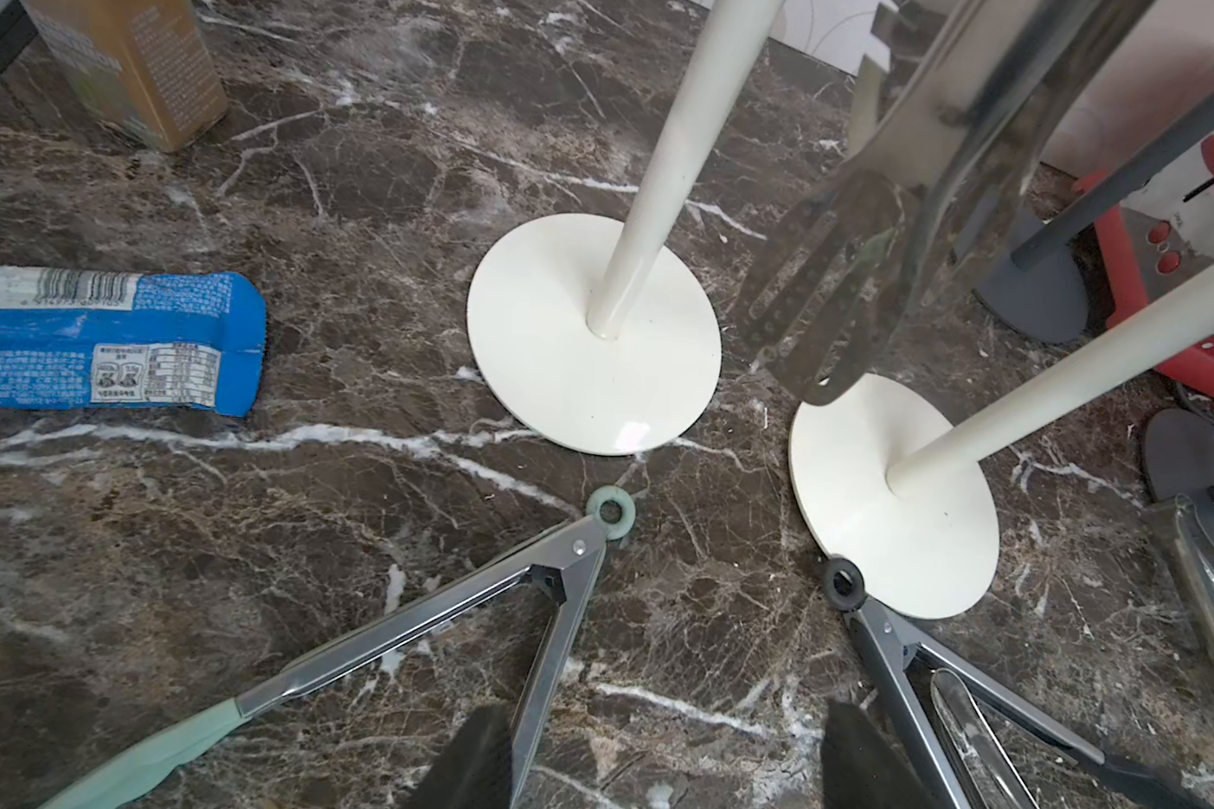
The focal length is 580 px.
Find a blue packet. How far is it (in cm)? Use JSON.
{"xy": [120, 318], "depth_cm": 22.8}
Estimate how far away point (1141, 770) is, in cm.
31.0
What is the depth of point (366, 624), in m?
0.21
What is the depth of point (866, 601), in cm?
28.8
